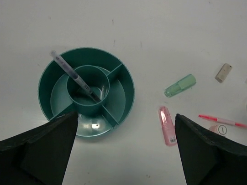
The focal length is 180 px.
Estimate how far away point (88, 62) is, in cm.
32.6
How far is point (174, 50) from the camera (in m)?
0.445
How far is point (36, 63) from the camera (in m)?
0.367
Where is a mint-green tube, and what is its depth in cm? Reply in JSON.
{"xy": [180, 85], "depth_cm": 41.2}
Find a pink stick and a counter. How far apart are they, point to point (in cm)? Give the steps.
Pink stick: pixel (167, 125), depth: about 38.2 cm
Counter: pixel (124, 13), depth: about 44.1 cm
Gap across the image: about 28.5 cm
Depth gap = 44.1 - 38.2 = 5.9 cm
Distance = sqrt(gap across the image^2 + depth gap^2) = sqrt(28.5^2 + 5.9^2) = 29.1 cm
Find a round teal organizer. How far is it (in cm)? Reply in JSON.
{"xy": [48, 77], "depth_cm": 29.6}
